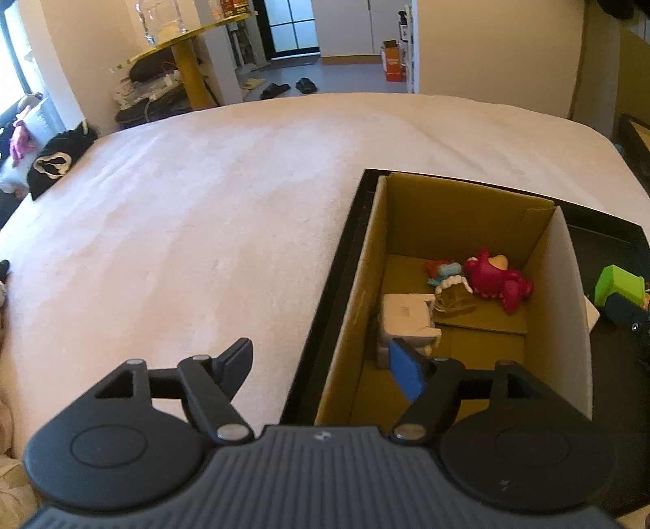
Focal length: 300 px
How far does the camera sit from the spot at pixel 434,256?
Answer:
27.3 cm.
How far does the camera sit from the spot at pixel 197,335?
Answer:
27.7 cm.
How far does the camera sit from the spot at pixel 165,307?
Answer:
30.4 cm.
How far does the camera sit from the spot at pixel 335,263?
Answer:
27.9 cm.
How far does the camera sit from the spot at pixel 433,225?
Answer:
24.7 cm.
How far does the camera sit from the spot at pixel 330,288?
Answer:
26.8 cm.
